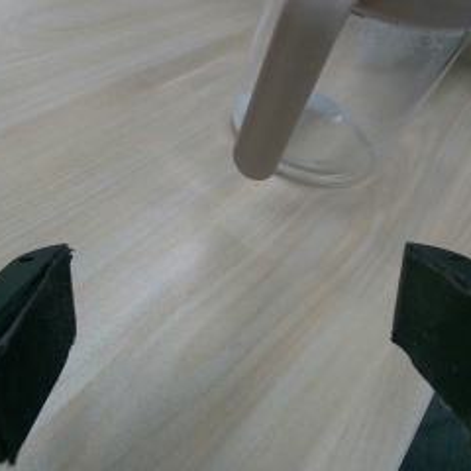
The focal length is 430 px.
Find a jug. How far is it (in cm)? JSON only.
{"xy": [350, 57], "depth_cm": 14.6}
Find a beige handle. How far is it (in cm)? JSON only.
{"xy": [311, 22], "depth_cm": 11.7}
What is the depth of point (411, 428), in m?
0.132
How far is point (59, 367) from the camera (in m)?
0.089
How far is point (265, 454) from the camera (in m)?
0.120
